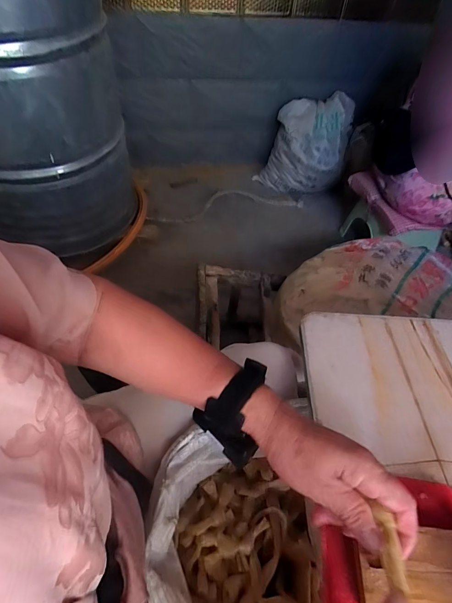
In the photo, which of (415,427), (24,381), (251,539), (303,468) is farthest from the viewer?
(251,539)

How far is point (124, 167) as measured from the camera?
110.8 centimetres

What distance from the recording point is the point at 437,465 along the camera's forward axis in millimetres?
337

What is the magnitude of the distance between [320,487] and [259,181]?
4.760ft

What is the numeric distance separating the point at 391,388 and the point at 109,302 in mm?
330

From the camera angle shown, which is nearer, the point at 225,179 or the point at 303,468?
the point at 303,468

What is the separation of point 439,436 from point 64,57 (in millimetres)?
981

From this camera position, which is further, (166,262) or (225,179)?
(225,179)

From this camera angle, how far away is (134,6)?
1.056 m

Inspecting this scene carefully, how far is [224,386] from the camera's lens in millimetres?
286

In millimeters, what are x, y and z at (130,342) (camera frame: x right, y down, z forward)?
(-84, 36, 295)

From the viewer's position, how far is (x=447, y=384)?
0.399m

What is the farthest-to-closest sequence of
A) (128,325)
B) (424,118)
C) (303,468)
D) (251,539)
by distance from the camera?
(424,118) → (251,539) → (128,325) → (303,468)

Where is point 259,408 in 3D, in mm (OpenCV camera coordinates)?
(28, 89, 275)

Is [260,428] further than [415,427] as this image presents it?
No

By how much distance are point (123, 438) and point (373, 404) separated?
287mm

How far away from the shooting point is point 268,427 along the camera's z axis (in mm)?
270

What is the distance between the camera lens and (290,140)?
4.340 feet

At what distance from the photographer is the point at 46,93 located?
73.2 cm

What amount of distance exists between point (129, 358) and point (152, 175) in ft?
4.536

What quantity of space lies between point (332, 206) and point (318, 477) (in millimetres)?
1293

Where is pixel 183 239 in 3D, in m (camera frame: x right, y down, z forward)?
(-0.147, -0.213, 1.152)

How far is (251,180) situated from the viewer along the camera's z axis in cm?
150.8
